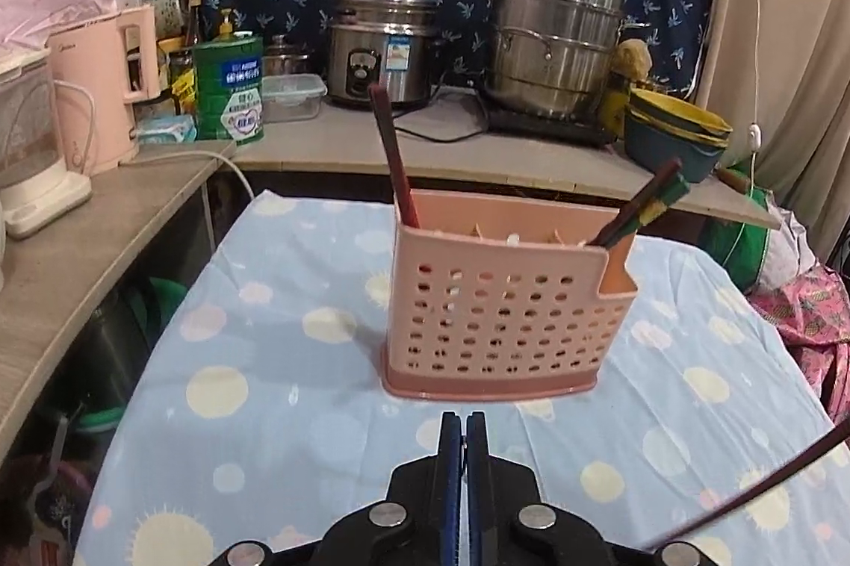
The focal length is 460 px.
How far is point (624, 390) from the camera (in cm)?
38.9
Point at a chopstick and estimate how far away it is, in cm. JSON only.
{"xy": [638, 212], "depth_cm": 26.8}
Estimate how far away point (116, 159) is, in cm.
52.9
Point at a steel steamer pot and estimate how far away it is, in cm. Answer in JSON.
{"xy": [556, 17], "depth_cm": 73.4}
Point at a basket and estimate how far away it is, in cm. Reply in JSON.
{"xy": [489, 316], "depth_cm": 31.2}
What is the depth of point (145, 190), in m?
0.482
